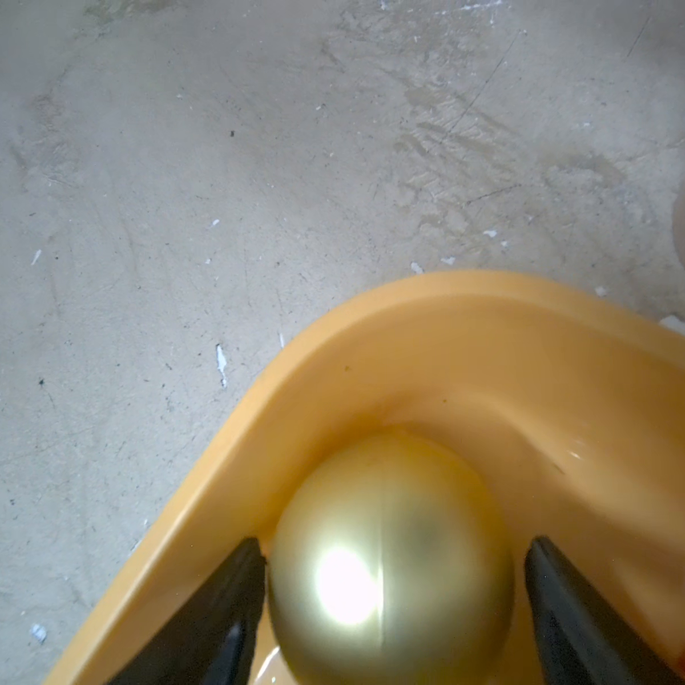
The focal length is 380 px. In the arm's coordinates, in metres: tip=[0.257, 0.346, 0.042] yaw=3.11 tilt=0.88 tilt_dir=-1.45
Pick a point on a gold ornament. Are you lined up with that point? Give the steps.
Gold ornament: at (390, 592)
Going straight down, the gripper lands at: (395, 560)
Offset right in the picture ≈ 0.003 m
Offset up in the picture ≈ -0.003 m
Picture right, in the arm's axes = (cos(yaw), sin(yaw)) = (cos(3.11), sin(3.11)) = (-1.000, 0.032)
Picture up, in the arm's axes = (-sin(yaw), cos(yaw)) = (-0.032, -1.000)
Move = offset right × picture right + offset up × picture up = 0.003 × (-1.000, 0.032) + (-0.003) × (-0.032, -1.000) = (-0.003, 0.003) m
Goal = tip + move = (0.257, 0.346) + (-0.003, 0.003) = (0.254, 0.349) m
Distance to move = √((-0.003)² + 0.003²) = 0.004 m
Lined up (within 0.02 m)? 0.004 < 0.02, so yes
